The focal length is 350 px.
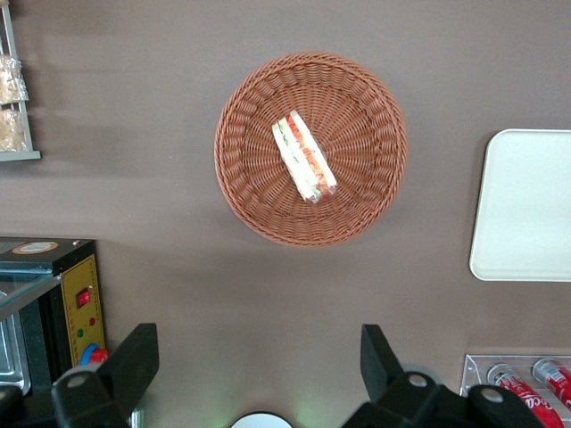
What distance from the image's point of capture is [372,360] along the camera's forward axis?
12.5cm

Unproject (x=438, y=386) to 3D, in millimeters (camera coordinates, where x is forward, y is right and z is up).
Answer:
(103, 45, -50)

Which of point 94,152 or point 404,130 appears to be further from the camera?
point 94,152

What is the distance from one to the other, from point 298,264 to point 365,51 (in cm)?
37.1

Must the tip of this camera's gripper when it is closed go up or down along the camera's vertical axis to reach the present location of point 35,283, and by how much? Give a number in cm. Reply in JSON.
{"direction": "down", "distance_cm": 3.9}

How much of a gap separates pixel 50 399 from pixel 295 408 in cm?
68.8

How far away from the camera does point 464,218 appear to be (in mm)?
603

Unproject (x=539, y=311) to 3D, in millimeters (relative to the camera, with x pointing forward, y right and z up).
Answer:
(645, 472, -175)

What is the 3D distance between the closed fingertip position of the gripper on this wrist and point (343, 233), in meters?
0.41

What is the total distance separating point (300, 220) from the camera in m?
0.59

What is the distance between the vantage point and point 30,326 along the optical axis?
51.5 cm

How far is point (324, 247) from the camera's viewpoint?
56.2 cm

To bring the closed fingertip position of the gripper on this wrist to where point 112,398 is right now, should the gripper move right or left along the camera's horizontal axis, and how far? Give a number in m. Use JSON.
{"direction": "left", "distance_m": 0.045}

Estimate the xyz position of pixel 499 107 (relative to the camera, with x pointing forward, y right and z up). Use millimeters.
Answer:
(559, 344, 181)

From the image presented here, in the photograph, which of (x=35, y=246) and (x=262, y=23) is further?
(x=35, y=246)

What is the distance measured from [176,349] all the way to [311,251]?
0.33m

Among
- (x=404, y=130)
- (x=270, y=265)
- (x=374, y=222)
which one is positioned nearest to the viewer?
(x=404, y=130)

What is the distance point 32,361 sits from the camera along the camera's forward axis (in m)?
0.53

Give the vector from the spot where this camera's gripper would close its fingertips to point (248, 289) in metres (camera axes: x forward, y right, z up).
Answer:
(0.475, -0.061, -0.078)

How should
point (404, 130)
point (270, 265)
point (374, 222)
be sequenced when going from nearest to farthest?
point (404, 130), point (374, 222), point (270, 265)

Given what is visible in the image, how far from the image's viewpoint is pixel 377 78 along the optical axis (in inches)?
19.65

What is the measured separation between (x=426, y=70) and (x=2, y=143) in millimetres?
688

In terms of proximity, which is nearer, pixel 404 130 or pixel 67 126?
pixel 404 130

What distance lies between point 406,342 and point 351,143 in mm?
395

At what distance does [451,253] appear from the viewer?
0.62m

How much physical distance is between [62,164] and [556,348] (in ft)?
3.18

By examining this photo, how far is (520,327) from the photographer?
65.4cm
